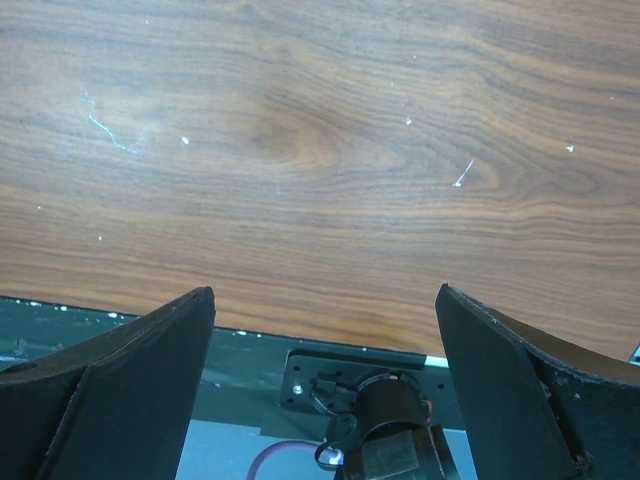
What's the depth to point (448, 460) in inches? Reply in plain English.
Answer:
11.0 inches from the camera.
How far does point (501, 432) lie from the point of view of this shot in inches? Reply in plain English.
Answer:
3.7 inches.
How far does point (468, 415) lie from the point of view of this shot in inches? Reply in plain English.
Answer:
That's 4.5 inches.
